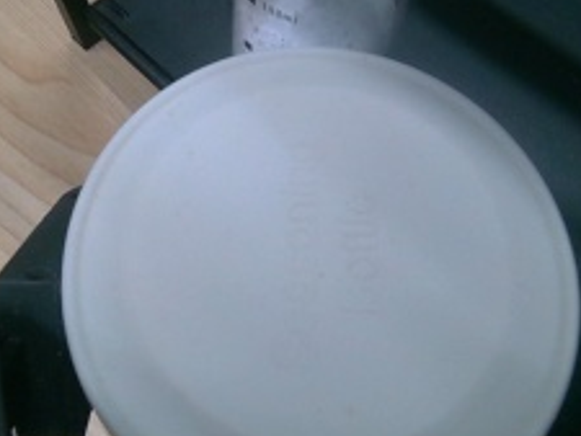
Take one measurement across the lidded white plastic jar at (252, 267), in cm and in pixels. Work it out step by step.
Physical span ≈ 6.6 cm
Edge pixels: (63, 267), (574, 267)
Span in pixels = 574 − 63 = 511 px
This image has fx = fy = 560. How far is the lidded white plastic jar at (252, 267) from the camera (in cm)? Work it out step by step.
Distance = focal length × physical span ÷ span in pixels = 560 × 6.6 ÷ 511 = 7.2 cm
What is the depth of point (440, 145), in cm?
7.9
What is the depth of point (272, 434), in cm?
6.3
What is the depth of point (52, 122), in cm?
26.6
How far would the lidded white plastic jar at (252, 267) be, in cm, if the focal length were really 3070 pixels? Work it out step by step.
Distance = focal length × physical span ÷ span in pixels = 3070 × 6.6 ÷ 511 = 39.7 cm
